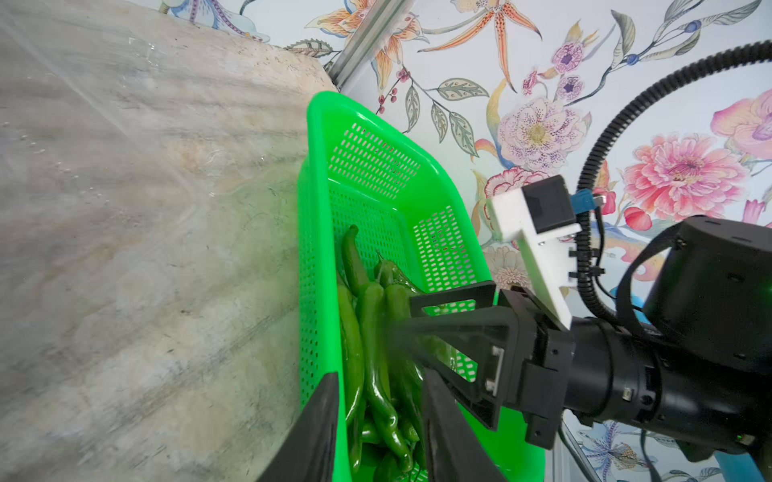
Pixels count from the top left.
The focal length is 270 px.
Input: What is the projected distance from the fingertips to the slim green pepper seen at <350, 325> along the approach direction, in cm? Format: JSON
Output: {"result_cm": 9.8}
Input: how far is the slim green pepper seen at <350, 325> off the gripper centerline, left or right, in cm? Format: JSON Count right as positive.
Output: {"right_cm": -2.6}
